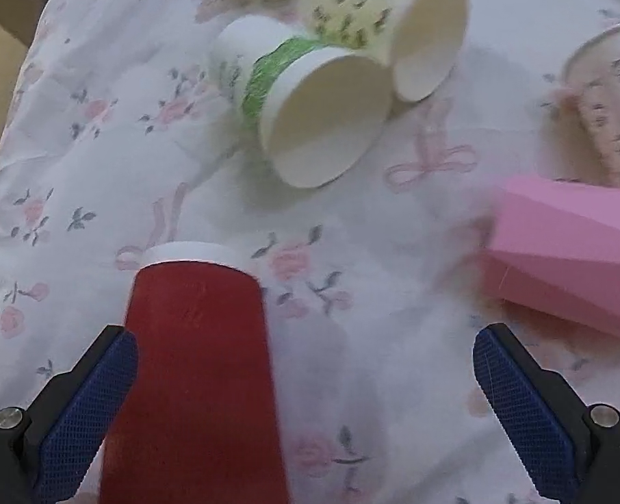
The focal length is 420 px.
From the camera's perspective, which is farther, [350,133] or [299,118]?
[350,133]

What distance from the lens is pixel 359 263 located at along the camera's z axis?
20.3 cm

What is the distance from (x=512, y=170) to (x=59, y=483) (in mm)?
215

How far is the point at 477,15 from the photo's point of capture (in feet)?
0.708

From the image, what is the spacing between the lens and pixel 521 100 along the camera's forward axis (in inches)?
7.72

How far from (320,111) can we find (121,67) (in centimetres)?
19.5

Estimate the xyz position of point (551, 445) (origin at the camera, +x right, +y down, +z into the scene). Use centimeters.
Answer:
(4.9, 4.1, 6.9)

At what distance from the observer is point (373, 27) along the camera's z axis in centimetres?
17.0

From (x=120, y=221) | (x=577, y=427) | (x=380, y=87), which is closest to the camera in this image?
(x=577, y=427)

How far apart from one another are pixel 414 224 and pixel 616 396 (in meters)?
0.131

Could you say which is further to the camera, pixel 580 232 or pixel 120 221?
pixel 120 221

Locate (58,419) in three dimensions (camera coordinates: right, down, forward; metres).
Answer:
(-0.051, 0.036, 0.071)

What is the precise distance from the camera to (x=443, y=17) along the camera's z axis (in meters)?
0.181

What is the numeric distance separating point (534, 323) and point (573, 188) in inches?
2.46

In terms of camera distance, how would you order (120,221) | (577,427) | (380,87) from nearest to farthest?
1. (577,427)
2. (380,87)
3. (120,221)

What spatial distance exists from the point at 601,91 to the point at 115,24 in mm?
339

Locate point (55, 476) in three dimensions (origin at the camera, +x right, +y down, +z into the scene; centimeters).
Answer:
(-5.1, 4.7, 6.5)

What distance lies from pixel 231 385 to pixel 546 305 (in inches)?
4.99

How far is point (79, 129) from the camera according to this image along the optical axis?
273 millimetres

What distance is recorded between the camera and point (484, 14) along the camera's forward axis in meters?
0.215

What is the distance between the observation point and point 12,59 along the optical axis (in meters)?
1.159

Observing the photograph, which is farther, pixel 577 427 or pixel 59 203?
pixel 59 203

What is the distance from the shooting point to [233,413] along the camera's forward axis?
146 mm
